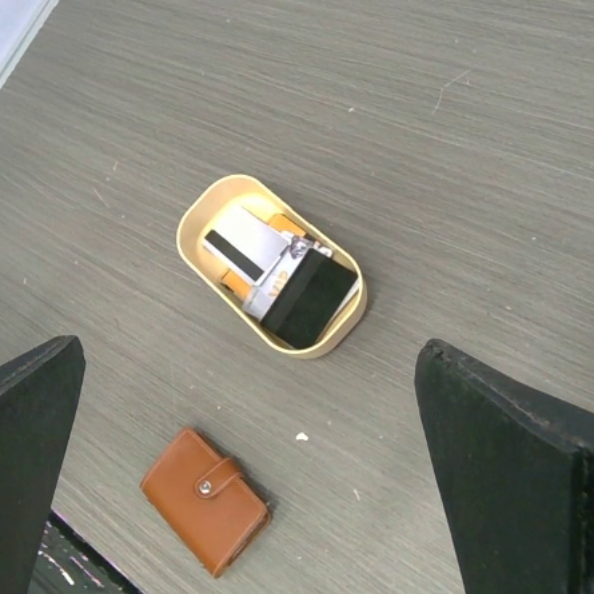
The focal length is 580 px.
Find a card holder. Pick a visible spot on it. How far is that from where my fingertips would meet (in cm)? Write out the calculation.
Where the fingertips would meet: pixel (244, 351), depth ≈ 14.9 cm
Card holder: pixel (210, 506), depth ≈ 48.3 cm
Forward = object depth − fingertip depth = 48.3 − 14.9 = 33.4 cm
Right of the fingertips ≈ -3.5 cm
Down from the fingertips ≈ 17.1 cm
Distance = √(forward² + right² + down²) = √(33.4² + (-3.5)² + 17.1²) = 37.7 cm
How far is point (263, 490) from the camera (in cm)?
49.8
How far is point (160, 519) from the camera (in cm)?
52.1
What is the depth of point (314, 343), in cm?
50.8
